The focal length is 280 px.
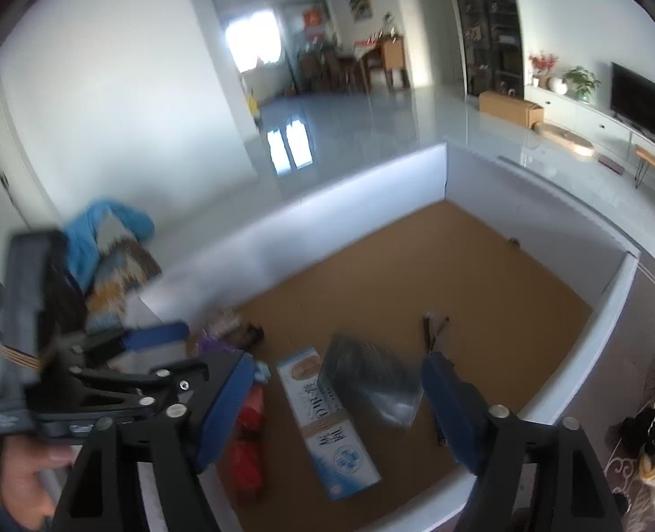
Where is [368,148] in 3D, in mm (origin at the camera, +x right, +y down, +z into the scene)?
(317, -924, 1998)

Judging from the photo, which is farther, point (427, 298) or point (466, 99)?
point (466, 99)

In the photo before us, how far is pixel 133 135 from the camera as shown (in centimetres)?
123.0

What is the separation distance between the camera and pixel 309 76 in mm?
3827

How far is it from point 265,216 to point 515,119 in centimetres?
272.6

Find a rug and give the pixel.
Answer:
(648, 523)

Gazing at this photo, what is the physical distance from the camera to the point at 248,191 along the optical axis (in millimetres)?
1910

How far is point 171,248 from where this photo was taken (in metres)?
1.641

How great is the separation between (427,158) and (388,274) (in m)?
0.168

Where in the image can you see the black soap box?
[371,378]

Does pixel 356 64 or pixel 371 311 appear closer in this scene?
pixel 371 311

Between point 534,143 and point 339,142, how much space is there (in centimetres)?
169.2

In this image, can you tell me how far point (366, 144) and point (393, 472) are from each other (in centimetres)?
224.1

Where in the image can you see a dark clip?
[427, 331]

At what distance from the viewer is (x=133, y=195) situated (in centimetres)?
147.0

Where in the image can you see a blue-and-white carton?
[326,418]

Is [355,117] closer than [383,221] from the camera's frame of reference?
No

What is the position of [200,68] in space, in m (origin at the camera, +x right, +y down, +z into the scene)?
(-0.770, -1.211, 1.214)

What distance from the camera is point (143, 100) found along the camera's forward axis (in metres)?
1.131

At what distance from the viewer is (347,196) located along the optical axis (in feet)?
1.039

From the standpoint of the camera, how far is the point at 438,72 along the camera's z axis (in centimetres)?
302.0
